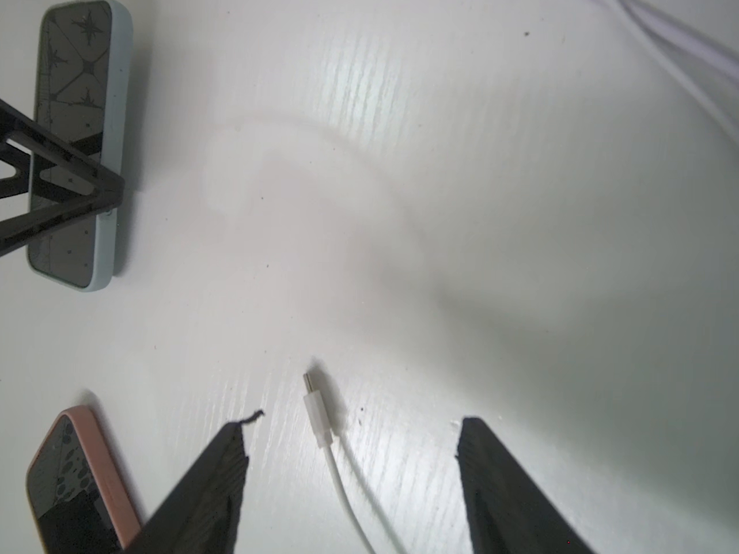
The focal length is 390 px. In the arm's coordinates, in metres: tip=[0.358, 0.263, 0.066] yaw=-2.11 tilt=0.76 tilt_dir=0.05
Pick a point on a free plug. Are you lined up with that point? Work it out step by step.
Free plug: pixel (315, 409)
Going straight down, the gripper lands at: (418, 396)
Error right in the picture ≈ -0.041 m
Error up in the picture ≈ -0.008 m
Picture right, in the arm's axes = (cos(yaw), sin(yaw)) = (cos(-2.11), sin(-2.11)) = (-0.513, -0.858)
Picture up, in the arm's axes = (-sin(yaw), cos(yaw)) = (0.858, -0.513)
Move = error right · picture right + error up · picture up = -0.041 · (-0.513, -0.858) + (-0.008) · (0.858, -0.513) = (0.014, 0.039) m
Goal = tip + move = (0.358, 0.263) + (0.014, 0.039) = (0.372, 0.302) m
Distance to move = √(0.014² + 0.039²) = 0.041 m
Lined up (within 0.02 m)? 0.041 ≥ 0.02, so no
